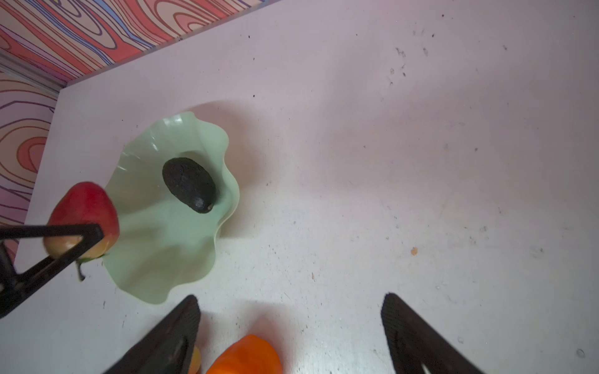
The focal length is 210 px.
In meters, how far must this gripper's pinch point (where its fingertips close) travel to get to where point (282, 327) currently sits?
0.184

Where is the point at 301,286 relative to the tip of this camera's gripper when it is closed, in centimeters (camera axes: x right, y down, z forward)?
(1.6, 6.1, 15.4)

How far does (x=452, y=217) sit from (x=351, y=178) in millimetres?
107

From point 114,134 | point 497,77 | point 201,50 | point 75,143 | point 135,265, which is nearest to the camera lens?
point 497,77

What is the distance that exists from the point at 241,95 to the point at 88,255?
27.5cm

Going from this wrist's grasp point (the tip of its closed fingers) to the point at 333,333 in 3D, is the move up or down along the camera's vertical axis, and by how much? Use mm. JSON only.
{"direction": "down", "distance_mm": 99}

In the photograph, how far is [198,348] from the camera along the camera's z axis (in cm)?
27.5

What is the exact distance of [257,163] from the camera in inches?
11.99

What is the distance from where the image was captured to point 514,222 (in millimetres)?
194

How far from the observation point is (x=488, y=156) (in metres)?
0.212

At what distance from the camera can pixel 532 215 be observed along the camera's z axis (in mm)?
191

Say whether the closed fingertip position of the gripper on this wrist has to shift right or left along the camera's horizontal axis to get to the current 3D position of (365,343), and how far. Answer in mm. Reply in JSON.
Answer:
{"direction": "right", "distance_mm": 80}

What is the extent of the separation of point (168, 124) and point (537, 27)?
1.471 ft

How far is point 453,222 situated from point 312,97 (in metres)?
0.219

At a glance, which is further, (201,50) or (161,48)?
(161,48)

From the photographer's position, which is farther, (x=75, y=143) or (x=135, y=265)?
(x=75, y=143)

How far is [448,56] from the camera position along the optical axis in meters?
0.246

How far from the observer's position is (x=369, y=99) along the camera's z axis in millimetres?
268

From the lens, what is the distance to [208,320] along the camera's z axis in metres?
0.279

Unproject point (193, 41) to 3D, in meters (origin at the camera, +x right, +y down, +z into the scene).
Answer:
(-0.189, -0.269, 0.417)

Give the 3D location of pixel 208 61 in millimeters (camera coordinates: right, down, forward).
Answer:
(-149, -216, 389)

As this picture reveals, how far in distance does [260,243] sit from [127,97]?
1.441 ft

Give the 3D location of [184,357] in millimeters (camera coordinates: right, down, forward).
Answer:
(-40, 63, 81)

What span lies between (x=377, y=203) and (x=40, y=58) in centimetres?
84.3

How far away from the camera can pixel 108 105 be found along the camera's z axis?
1.561 ft

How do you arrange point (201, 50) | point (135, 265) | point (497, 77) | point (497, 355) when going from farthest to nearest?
point (201, 50), point (135, 265), point (497, 77), point (497, 355)

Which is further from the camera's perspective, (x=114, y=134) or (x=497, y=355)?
(x=114, y=134)
